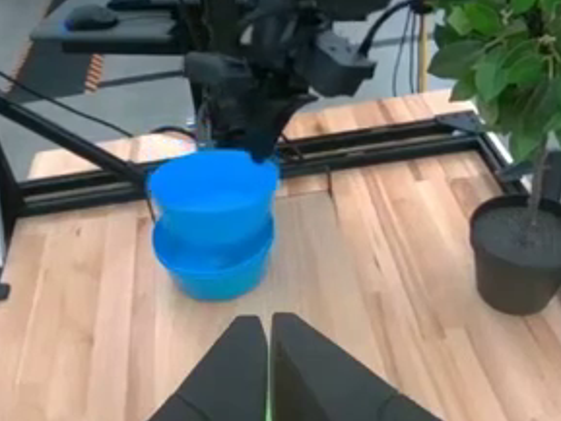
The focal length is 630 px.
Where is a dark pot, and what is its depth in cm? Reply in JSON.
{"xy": [527, 266], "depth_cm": 65.1}
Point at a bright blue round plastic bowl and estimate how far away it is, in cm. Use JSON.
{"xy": [210, 187], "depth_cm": 62.8}
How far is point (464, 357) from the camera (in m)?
0.689
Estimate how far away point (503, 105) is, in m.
0.498
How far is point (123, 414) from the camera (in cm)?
70.0
